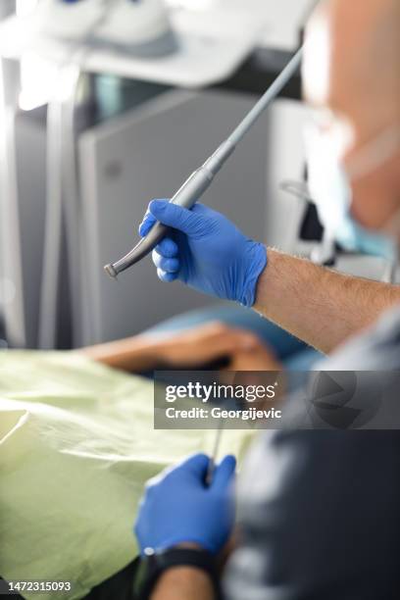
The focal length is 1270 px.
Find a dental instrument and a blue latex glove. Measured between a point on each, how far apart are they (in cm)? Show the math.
Dental instrument: pixel (206, 170), depth ~ 111.6 cm
Blue latex glove: pixel (206, 252), depth ~ 119.0 cm
Difference across the image ~ 6.9 cm
Depth difference = 119.0 - 111.6 = 7.4 cm
Straight-line distance = sqrt(difference across the image**2 + depth difference**2) = sqrt(6.9**2 + 7.4**2) = 10.1 cm
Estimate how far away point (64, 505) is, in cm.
108.5
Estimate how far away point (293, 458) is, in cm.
87.5
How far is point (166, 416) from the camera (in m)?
1.284
